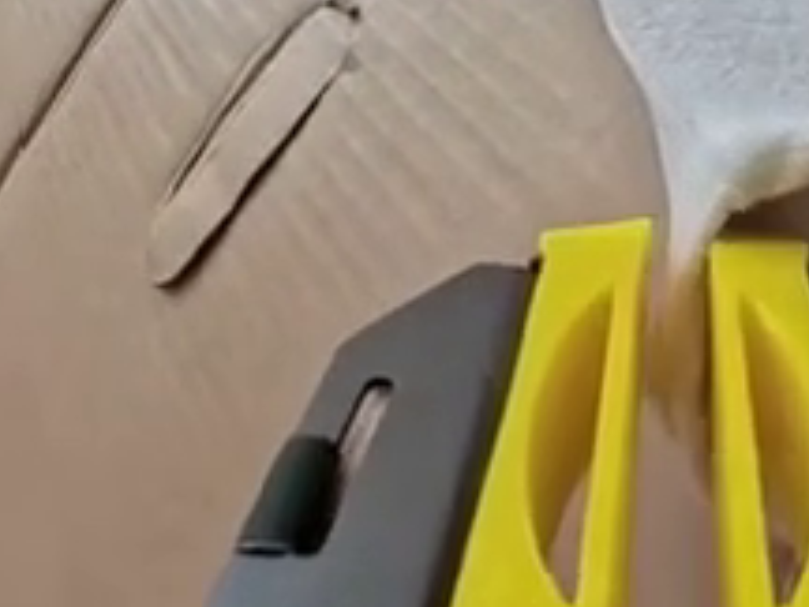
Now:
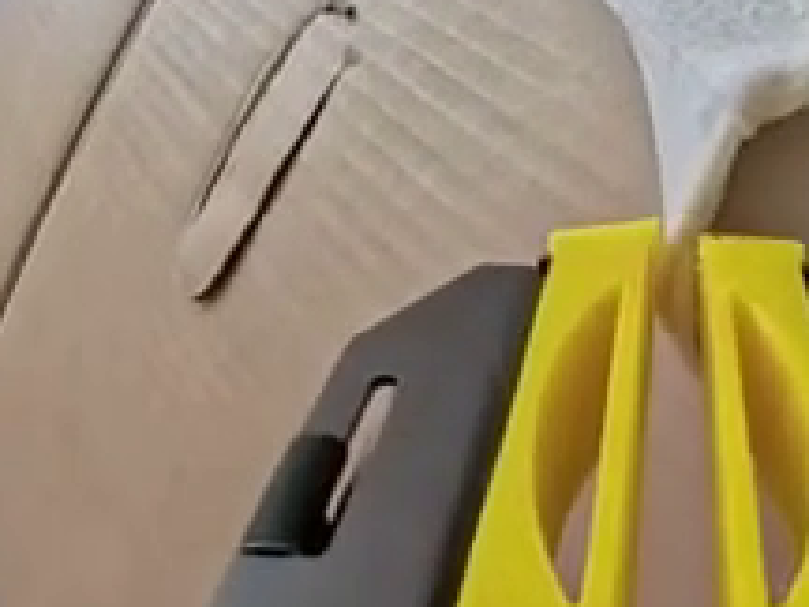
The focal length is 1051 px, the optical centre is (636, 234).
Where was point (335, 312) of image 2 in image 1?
[304, 328]
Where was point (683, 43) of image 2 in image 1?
[702, 113]
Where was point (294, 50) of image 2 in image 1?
[290, 41]
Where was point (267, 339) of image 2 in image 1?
[229, 344]
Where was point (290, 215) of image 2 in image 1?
[266, 217]
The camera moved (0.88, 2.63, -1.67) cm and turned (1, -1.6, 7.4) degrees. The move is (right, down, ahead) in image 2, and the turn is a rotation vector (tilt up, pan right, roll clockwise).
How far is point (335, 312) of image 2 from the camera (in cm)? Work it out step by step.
In image 1: (304, 328)
Lens distortion: too large to triangulate
Estimated depth ≈ 37.3 cm
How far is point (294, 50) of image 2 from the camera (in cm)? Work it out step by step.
In image 1: (290, 41)
Lens distortion: too large to triangulate
Estimated depth ≈ 44.7 cm
